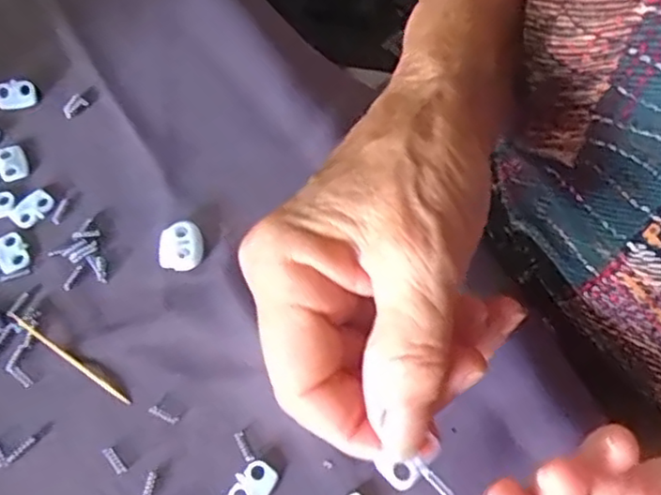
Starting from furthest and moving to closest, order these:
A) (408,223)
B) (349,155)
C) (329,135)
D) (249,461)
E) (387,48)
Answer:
(387,48) > (329,135) > (249,461) > (349,155) > (408,223)

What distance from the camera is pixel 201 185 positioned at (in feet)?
0.997

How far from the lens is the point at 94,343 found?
0.275 m

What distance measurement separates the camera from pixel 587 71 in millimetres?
223

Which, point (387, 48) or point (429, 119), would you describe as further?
point (387, 48)

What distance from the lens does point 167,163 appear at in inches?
12.22

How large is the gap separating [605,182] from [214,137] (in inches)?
6.98

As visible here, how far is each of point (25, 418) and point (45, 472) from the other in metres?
0.023

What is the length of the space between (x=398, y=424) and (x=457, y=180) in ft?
0.225

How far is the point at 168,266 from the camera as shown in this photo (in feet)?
0.941

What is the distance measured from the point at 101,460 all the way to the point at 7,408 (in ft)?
0.145

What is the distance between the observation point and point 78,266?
29.0 cm

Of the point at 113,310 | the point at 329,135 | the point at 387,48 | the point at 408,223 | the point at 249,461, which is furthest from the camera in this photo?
the point at 387,48

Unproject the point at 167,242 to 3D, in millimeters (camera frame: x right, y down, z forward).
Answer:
(-70, -2, 288)

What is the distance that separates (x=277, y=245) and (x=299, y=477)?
0.109 meters

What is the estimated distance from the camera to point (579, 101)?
23.4cm

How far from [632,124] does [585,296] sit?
3.41 inches

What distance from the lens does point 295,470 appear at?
0.250 m

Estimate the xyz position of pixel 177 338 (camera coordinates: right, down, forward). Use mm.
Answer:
(-62, 37, 273)

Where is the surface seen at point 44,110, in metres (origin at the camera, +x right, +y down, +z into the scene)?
(-0.137, -0.066, 0.326)

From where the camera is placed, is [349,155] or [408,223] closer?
[408,223]

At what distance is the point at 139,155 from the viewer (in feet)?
1.026

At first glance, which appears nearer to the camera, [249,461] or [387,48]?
[249,461]
